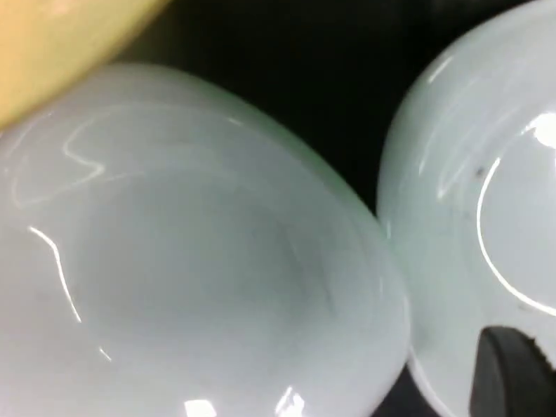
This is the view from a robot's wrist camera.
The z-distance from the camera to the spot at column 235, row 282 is 196 millimetres.
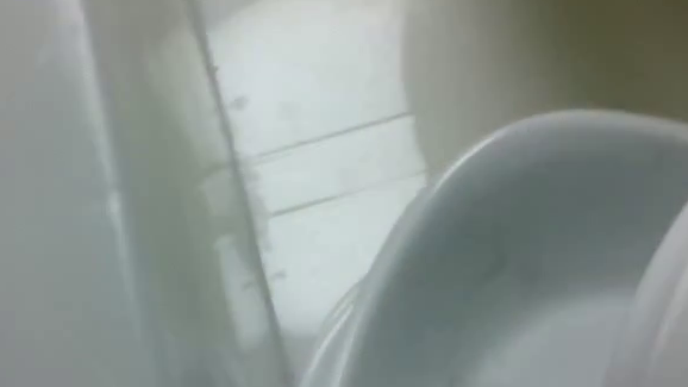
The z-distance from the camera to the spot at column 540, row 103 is 313 millimetres.
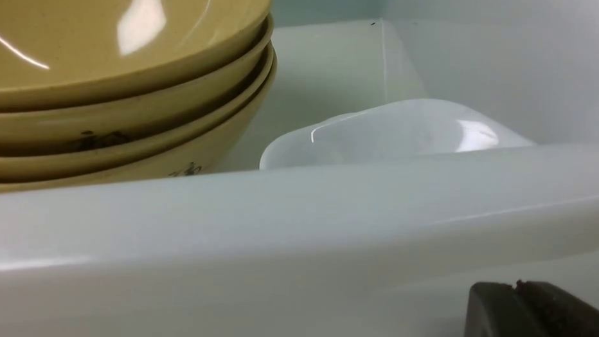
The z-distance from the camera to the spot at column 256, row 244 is 123 millimetres.
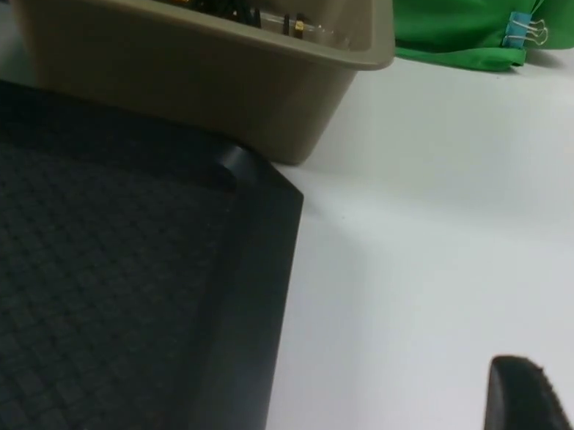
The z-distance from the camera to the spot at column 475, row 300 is 354 millimetres.
